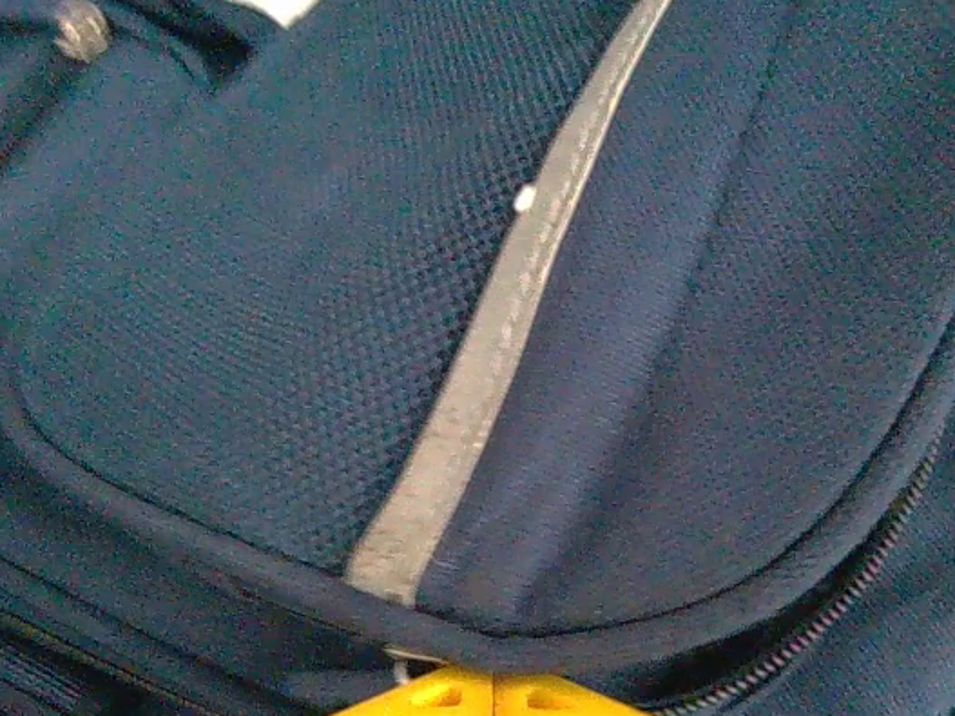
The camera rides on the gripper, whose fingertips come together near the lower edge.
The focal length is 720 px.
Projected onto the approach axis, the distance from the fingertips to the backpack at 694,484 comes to 0.01 meters.
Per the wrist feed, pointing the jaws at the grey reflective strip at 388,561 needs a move up.
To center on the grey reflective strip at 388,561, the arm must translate left.
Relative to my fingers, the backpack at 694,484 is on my right.
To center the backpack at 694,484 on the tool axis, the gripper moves 0.03 meters to the right and 0.03 meters up.
